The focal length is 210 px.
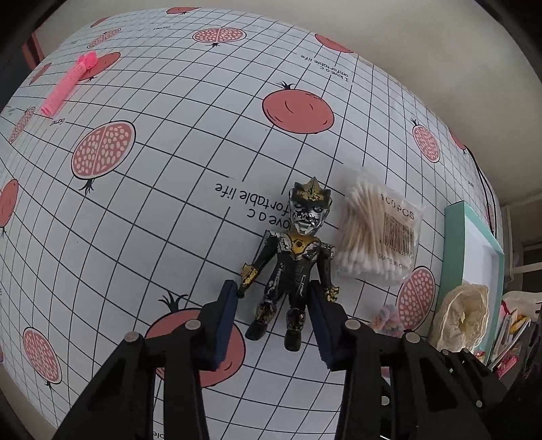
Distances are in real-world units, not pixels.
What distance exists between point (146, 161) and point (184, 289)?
10.0cm

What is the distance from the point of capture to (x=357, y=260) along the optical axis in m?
0.122

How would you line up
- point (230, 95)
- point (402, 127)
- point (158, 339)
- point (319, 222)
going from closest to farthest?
1. point (158, 339)
2. point (319, 222)
3. point (230, 95)
4. point (402, 127)

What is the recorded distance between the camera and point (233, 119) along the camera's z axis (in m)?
0.154

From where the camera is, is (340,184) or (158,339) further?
(340,184)

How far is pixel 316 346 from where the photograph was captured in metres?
0.134

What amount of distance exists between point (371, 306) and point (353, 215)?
77mm

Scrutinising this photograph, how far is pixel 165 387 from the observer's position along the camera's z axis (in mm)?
45

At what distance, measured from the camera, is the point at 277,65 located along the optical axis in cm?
17.9

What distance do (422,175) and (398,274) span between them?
15.6 cm

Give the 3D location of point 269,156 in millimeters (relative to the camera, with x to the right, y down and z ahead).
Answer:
(0, -60, 154)

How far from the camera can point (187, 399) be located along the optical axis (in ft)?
0.138

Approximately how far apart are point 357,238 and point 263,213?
0.217ft

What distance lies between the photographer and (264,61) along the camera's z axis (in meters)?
0.177

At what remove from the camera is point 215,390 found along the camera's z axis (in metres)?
0.113

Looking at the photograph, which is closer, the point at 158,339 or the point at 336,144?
the point at 158,339

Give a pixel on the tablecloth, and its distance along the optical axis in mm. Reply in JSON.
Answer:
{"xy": [170, 219], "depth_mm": 130}

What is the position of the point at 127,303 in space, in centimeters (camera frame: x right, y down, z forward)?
(-9.8, 4.8, 11.3)
